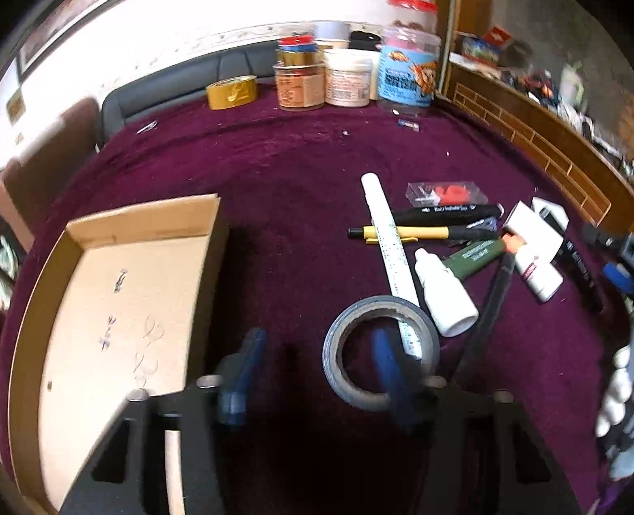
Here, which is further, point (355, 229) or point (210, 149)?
point (210, 149)

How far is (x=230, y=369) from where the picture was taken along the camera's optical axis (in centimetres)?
8.3

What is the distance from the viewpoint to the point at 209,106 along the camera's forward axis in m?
0.444

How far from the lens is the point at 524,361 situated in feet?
0.401

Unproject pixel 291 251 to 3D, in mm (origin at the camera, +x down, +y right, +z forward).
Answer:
(-5, -19, 185)

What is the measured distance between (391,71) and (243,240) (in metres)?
0.366

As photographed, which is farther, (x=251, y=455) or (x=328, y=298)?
(x=328, y=298)

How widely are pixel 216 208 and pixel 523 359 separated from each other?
0.250m

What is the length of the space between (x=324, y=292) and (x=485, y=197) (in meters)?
0.198

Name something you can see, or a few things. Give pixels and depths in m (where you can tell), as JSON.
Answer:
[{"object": "gold tape roll", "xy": [233, 91], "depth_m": 0.392}, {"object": "white bottle", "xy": [443, 297], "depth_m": 0.135}, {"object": "open cardboard box", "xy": [47, 280]}, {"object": "grey tape roll", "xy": [424, 325], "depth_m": 0.122}, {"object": "white ruler", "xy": [378, 223], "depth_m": 0.185}]

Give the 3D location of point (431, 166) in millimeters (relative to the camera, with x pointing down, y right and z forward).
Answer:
(-110, 137, 264)

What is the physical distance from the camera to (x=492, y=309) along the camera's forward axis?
0.139 m

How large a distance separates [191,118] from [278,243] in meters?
0.409

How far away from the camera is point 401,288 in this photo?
148 mm

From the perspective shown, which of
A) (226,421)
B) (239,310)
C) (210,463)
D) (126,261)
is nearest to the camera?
(210,463)

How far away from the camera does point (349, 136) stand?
0.993 ft

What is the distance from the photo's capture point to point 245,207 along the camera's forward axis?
0.712 ft

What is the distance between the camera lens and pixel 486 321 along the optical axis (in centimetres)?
13.6
